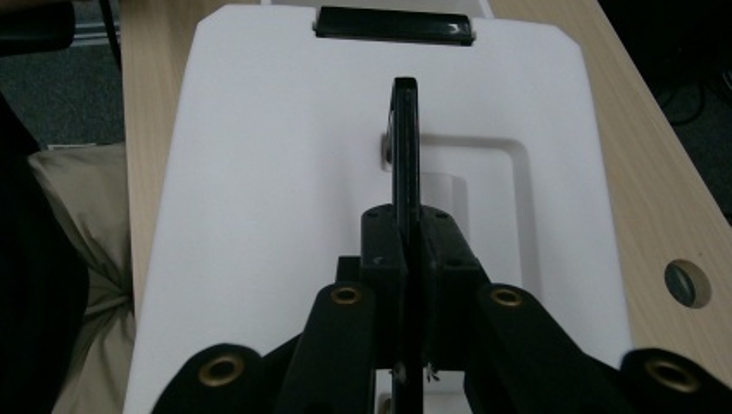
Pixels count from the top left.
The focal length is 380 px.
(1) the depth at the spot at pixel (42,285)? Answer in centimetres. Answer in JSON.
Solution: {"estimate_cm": 35.2}
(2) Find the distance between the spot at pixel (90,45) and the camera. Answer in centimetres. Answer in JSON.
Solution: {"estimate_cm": 116.3}
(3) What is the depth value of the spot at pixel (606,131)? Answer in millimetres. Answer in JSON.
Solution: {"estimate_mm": 435}
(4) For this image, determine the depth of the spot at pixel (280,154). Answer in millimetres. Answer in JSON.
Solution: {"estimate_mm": 139}
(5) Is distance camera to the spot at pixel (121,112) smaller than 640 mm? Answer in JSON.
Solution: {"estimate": false}
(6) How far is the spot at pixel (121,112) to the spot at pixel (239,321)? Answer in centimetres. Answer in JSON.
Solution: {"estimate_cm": 124.0}
